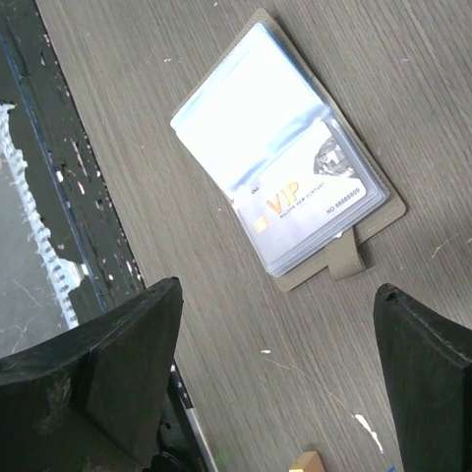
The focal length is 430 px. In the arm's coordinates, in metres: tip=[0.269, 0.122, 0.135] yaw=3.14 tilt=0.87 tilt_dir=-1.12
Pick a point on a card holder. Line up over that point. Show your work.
Card holder: pixel (339, 258)
Going straight down, the gripper lands at: (376, 248)
Gap right in the image ≈ -0.020 m
Gap up in the image ≈ -0.006 m
Image right, in the arm's axes = (cos(yaw), sin(yaw)) = (cos(3.14), sin(3.14)) = (-1.000, 0.002)
Image up, in the arm's axes = (-sin(yaw), cos(yaw)) = (-0.002, -1.000)
Move = gap right × image right + gap up × image up = -0.020 × (-1.000, 0.002) + (-0.006) × (-0.002, -1.000) = (0.020, 0.006) m
Target = tip + move = (0.269, 0.122) + (0.020, 0.006) = (0.289, 0.128) m
Length of the move = √(0.020² + 0.006²) = 0.021 m
Lined up before the move (within 0.02 m)? 0.021 ≥ 0.02, so no
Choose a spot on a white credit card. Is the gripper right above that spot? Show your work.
White credit card: pixel (308, 187)
Going straight down, the gripper lands at: (376, 248)
Gap right in the image ≈ -0.040 m
Gap up in the image ≈ 0.037 m
Image right, in the arm's axes = (cos(yaw), sin(yaw)) = (cos(3.14), sin(3.14)) = (-1.000, 0.002)
Image up, in the arm's axes = (-sin(yaw), cos(yaw)) = (-0.002, -1.000)
Move = gap right × image right + gap up × image up = -0.040 × (-1.000, 0.002) + 0.037 × (-0.002, -1.000) = (0.040, -0.037) m
Target = tip + move = (0.269, 0.122) + (0.040, -0.037) = (0.309, 0.085) m
Length of the move = √(0.040² + (-0.037)²) = 0.054 m
Lined up (within 0.02 m)? 0.054 ≥ 0.02, so no
